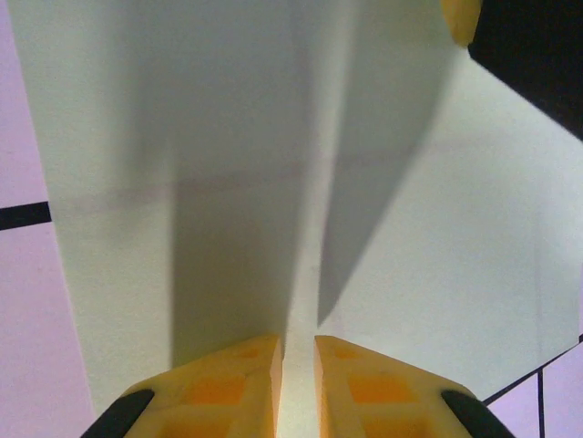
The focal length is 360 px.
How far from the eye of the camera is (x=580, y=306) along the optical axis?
0.168m

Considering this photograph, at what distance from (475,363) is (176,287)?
0.378 feet

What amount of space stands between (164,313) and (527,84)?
0.092 meters

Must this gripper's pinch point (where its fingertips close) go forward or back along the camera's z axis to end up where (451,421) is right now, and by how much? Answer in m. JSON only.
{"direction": "back", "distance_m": 0.038}

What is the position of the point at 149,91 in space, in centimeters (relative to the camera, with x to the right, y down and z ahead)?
(-2.9, -2.7, 7.5)

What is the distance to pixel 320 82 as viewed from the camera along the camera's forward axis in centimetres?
9.4

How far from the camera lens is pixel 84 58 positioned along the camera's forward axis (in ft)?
0.228

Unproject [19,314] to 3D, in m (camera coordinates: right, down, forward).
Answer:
(-0.052, 0.018, 0.068)

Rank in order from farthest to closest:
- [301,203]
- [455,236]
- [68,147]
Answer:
[455,236], [301,203], [68,147]

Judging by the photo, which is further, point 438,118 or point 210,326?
point 438,118

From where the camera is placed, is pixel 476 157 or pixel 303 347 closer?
pixel 303 347

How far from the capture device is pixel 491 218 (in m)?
0.131

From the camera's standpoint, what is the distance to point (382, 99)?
103mm

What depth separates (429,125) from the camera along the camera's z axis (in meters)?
0.113

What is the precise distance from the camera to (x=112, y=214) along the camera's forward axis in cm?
7.4

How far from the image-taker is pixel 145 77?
0.075 m

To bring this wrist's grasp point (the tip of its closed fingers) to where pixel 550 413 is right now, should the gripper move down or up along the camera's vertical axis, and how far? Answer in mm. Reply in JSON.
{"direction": "down", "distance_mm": 53}

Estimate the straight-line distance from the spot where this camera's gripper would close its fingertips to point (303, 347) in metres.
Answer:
0.005

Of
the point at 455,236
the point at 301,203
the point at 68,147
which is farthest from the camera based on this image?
the point at 455,236

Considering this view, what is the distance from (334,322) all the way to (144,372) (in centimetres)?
5.1

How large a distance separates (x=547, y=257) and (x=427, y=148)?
0.084m

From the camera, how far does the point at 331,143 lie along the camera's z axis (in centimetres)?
9.7

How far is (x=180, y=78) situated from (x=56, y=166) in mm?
31

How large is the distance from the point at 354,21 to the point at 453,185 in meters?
0.061

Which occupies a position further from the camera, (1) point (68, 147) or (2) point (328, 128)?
(2) point (328, 128)

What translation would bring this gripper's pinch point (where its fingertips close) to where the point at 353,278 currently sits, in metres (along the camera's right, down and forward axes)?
(0.017, -0.018, 0.011)

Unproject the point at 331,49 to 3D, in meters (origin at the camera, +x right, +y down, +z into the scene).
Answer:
(0.011, -0.045, 0.094)
